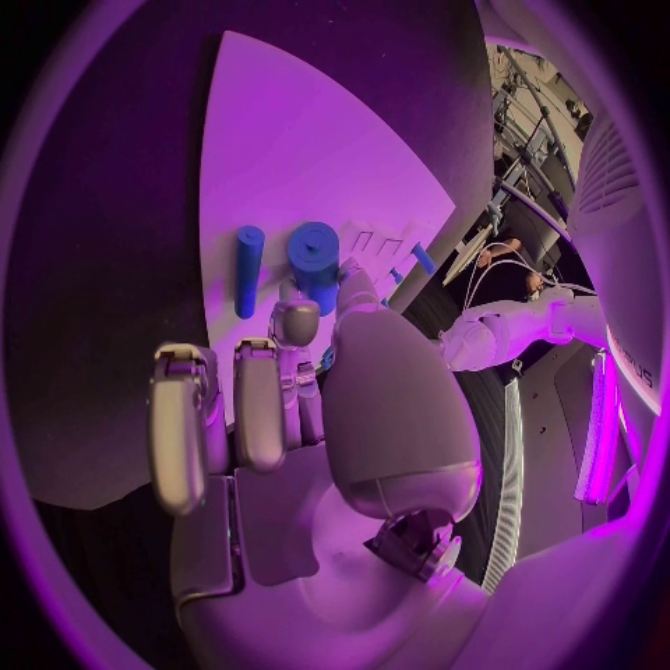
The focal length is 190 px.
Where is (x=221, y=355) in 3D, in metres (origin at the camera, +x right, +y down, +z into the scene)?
(-0.094, 0.014, 0.148)

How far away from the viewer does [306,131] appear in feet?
0.23

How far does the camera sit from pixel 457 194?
24.2cm

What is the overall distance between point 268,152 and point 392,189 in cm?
11.6

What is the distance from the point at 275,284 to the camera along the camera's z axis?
136mm

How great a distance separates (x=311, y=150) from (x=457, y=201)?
12.74 inches

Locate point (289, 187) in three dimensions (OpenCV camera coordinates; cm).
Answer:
(-2.1, -6.3, 8.8)

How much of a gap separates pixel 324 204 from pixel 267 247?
0.04 meters

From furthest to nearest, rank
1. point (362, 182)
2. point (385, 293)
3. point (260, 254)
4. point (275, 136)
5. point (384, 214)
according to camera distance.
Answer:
point (385, 293) → point (384, 214) → point (362, 182) → point (260, 254) → point (275, 136)

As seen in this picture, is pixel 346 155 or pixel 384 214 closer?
pixel 346 155

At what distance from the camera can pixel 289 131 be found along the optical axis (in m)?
0.07

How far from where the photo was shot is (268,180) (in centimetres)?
7.8

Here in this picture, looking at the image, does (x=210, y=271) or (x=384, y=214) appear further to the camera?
(x=384, y=214)

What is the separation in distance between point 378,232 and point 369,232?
12mm

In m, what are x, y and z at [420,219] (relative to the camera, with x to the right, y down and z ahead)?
(0.121, -0.123, 0.216)

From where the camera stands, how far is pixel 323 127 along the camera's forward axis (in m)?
0.07

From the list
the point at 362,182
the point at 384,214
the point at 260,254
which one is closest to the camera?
the point at 260,254

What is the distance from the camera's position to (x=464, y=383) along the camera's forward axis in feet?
4.86

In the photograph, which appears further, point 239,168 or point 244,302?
point 244,302

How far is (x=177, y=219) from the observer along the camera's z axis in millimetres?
60

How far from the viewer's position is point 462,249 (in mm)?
1248

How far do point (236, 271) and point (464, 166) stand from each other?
0.31m

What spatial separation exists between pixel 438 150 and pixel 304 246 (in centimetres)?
16.5
